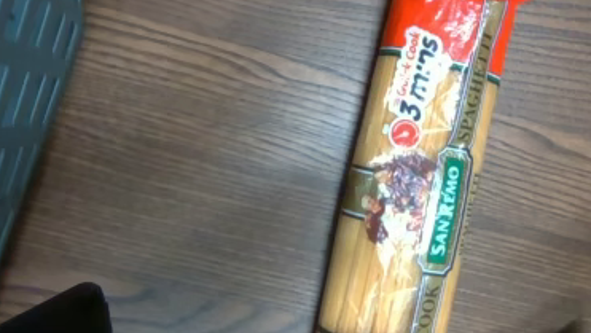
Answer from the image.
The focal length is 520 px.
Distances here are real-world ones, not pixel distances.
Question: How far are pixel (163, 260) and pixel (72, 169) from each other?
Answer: Around 7.9 cm, point to point.

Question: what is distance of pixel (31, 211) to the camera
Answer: It's 34.4 cm away.

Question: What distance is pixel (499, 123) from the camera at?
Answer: Approximately 34.6 cm.

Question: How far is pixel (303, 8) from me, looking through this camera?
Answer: It's roughly 33.8 cm from the lens.

